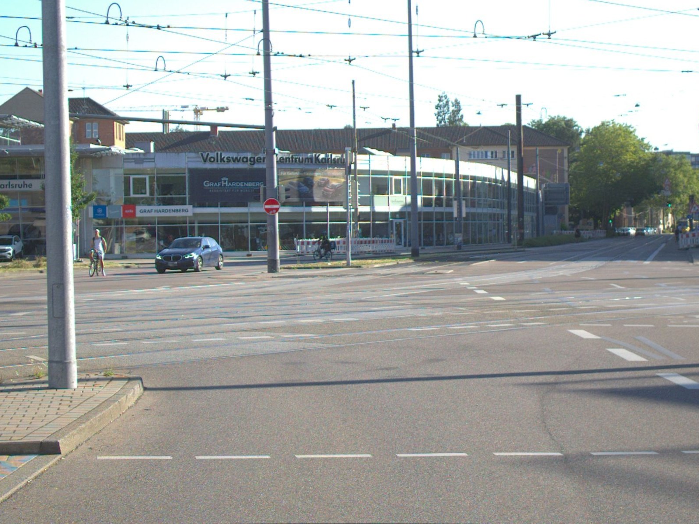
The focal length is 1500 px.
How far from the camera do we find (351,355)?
18.6 meters

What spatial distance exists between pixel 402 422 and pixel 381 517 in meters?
4.31

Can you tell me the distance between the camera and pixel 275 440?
1146cm

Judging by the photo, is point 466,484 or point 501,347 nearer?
point 466,484

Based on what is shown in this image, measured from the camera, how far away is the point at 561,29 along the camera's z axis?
102 ft

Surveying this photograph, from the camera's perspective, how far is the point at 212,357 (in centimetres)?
1821

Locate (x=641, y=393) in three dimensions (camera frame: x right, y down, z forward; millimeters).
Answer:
(2910, 1307, 14958)

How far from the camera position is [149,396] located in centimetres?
1392

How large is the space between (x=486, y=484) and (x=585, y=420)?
379 centimetres

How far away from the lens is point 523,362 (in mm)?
17937

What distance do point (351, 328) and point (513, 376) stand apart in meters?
7.26

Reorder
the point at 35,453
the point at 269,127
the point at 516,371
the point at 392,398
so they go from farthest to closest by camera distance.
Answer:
1. the point at 269,127
2. the point at 516,371
3. the point at 392,398
4. the point at 35,453

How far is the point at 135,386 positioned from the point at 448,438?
3.57 m

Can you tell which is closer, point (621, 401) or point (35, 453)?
point (35, 453)

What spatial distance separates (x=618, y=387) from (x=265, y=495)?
7.34 m

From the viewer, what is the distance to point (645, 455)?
10.9 meters

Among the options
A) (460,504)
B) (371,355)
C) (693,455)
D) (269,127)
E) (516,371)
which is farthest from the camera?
(269,127)

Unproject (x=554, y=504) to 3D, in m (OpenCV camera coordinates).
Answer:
(1.20, 1.41, 8.78)

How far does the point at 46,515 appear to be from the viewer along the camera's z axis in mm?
8250

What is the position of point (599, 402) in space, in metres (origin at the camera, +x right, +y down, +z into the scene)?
(2.39, 1.33, 14.29)

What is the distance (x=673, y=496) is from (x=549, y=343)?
11222 mm

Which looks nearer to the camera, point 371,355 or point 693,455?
point 693,455

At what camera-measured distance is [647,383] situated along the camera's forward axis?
16.0 meters
